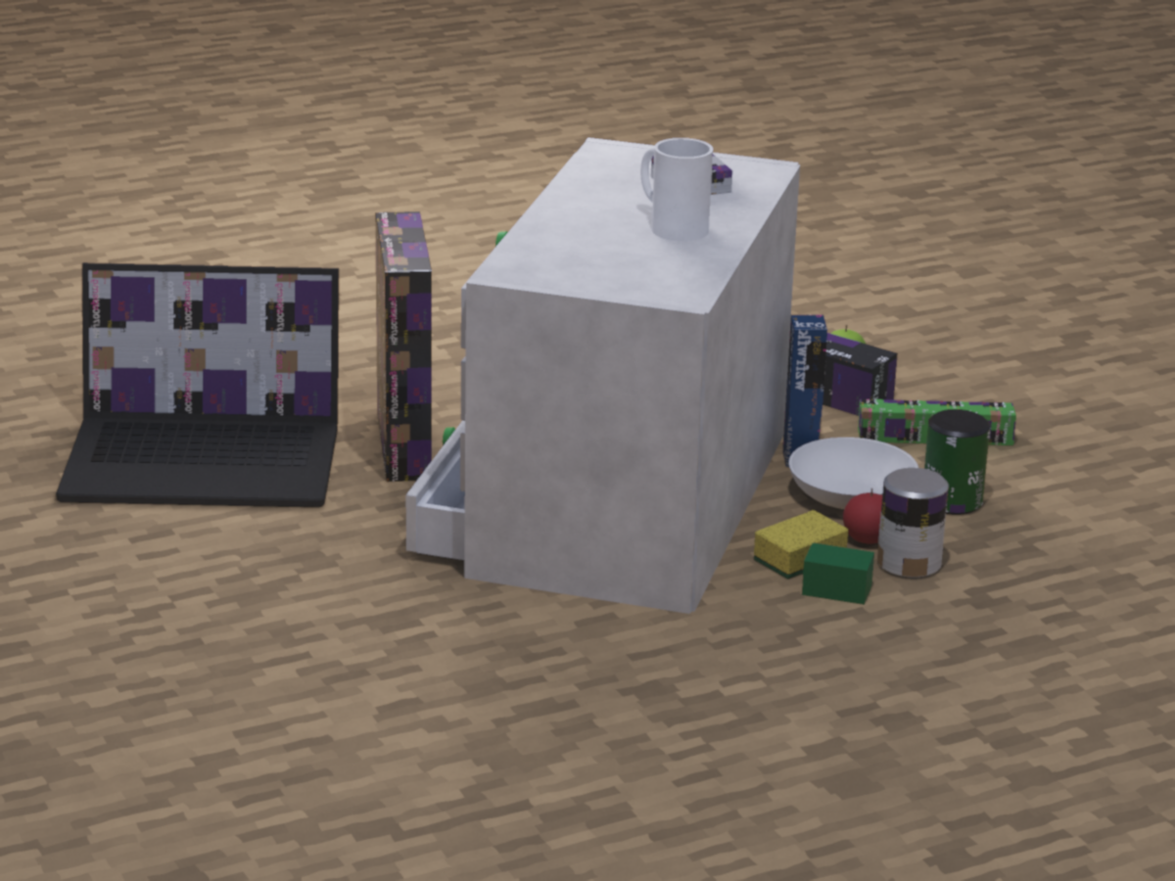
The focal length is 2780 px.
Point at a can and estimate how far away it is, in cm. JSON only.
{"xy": [959, 456], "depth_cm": 330.8}
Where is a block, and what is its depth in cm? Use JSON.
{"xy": [837, 574], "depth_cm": 313.3}
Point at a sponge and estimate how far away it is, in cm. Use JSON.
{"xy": [795, 541], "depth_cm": 319.2}
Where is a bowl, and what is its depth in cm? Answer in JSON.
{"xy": [845, 468], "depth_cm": 342.8}
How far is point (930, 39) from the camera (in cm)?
504.0
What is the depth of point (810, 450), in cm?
341.8
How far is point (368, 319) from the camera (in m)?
3.833
